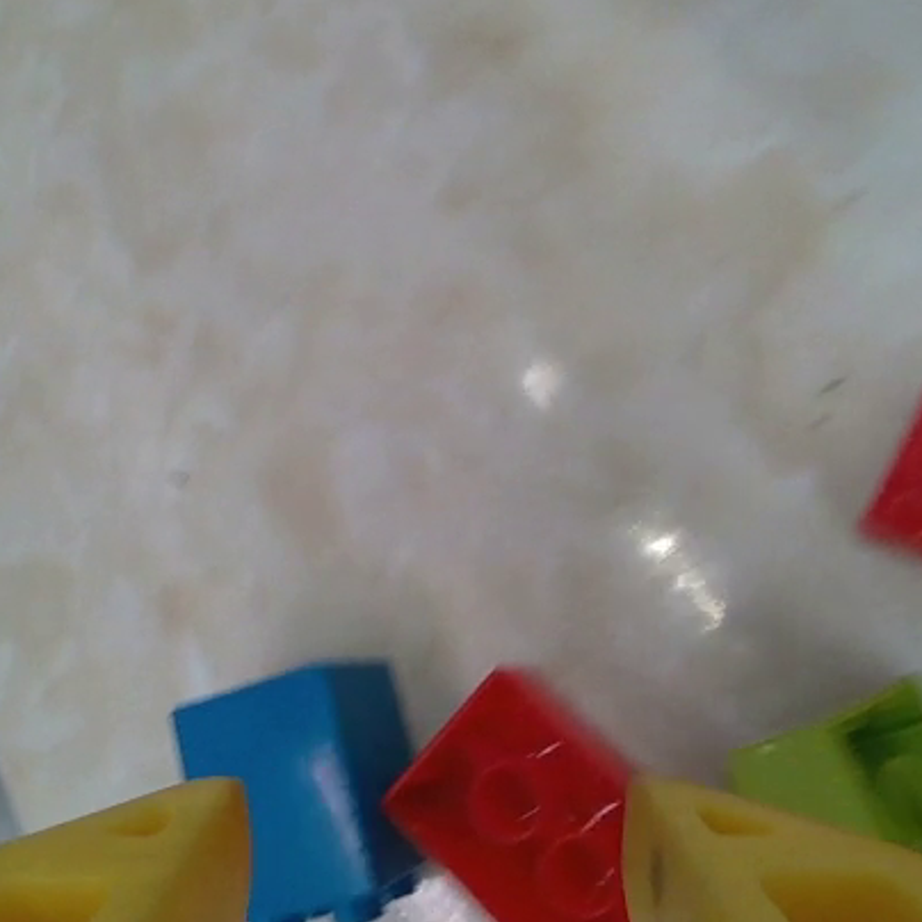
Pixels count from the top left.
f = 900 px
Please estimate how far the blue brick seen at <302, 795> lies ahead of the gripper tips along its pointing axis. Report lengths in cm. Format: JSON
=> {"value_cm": 4.5}
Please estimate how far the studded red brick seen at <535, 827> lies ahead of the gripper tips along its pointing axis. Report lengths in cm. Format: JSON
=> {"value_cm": 4.0}
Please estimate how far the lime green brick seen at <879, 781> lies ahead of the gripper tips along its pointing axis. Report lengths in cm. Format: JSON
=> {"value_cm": 3.2}
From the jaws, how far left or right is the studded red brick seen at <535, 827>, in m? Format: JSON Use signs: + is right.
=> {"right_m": 0.017}
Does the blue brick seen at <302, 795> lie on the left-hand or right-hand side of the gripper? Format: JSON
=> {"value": "left"}
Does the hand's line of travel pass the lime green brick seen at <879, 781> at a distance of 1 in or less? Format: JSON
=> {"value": false}
